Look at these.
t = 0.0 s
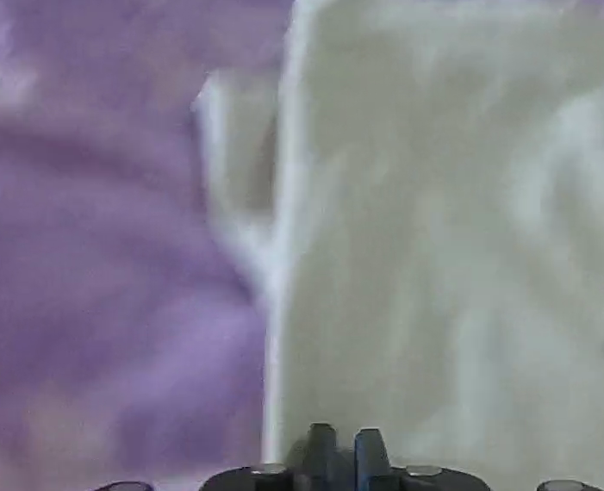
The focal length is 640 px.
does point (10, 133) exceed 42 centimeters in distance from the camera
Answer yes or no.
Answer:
no
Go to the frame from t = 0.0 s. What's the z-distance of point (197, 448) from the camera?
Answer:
about 16.6 centimeters
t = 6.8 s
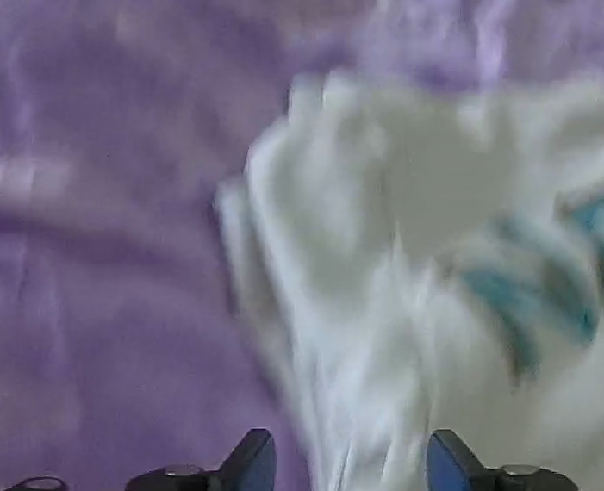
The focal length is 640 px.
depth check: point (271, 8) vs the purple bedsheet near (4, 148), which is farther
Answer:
point (271, 8)
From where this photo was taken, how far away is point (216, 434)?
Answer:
about 23.3 centimeters
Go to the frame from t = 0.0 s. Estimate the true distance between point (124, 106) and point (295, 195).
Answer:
about 10.2 centimeters
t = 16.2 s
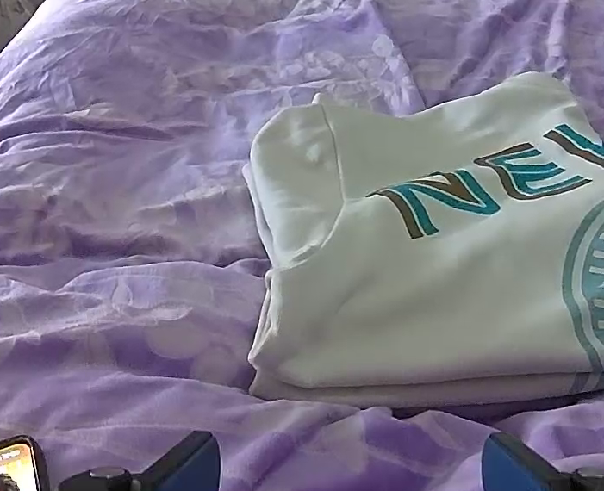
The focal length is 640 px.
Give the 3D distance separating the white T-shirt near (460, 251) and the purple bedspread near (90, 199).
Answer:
about 26.9 centimeters
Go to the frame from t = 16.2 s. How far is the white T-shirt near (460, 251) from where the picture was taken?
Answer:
about 34.7 centimeters
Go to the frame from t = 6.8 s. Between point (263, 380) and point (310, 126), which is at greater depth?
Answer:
point (310, 126)
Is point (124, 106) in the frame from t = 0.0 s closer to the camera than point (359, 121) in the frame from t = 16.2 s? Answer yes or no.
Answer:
yes
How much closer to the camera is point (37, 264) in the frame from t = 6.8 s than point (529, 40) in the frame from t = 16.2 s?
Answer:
38.7 centimeters
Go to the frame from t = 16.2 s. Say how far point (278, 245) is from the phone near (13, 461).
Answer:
about 18.2 centimeters
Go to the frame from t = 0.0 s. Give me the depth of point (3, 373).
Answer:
about 16.6 centimeters
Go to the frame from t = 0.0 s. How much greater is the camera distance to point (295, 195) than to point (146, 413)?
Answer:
about 4.2 centimeters
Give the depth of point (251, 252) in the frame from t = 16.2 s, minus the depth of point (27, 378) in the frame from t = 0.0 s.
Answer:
23.9 centimeters
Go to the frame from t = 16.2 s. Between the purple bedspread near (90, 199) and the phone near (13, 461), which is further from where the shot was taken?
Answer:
the purple bedspread
